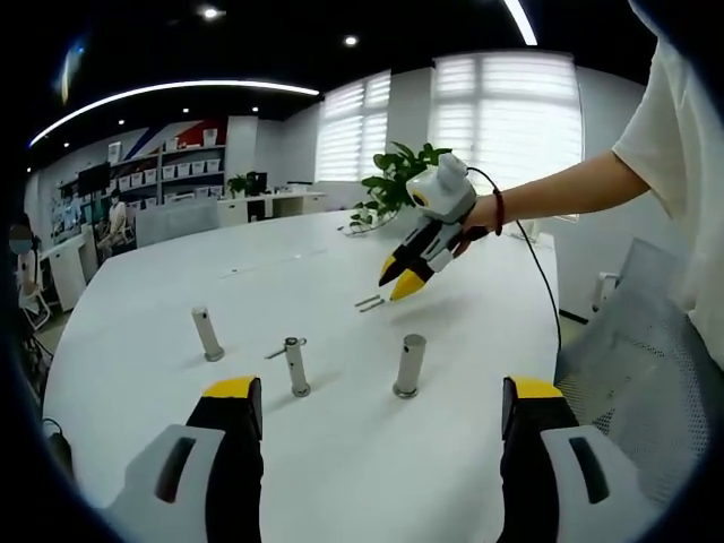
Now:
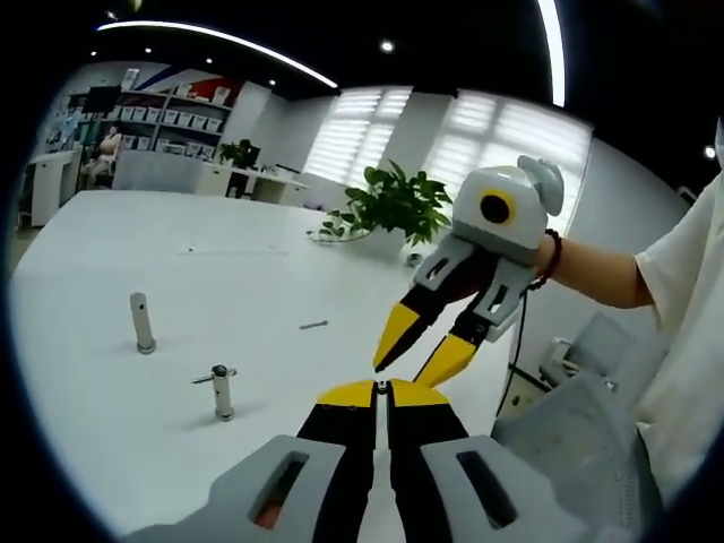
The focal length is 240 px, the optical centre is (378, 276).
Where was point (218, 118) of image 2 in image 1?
[216, 157]
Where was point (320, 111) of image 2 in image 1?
[312, 120]
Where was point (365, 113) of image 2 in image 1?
[355, 109]
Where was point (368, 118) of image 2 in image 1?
[359, 112]
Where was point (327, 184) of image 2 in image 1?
[342, 186]
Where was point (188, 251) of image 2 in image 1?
[232, 272]
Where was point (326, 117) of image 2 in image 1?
[319, 124]
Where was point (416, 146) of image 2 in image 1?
[414, 124]
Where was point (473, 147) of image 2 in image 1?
[468, 109]
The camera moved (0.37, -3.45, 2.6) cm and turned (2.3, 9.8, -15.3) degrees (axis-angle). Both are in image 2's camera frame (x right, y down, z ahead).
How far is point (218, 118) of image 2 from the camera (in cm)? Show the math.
In image 1: (216, 157)
Lens distortion: too large to triangulate
Depth by eye ≈ 315.8 cm
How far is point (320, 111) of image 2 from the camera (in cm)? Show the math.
In image 1: (312, 120)
Lens distortion: too large to triangulate
Depth by eye ≈ 370.4 cm
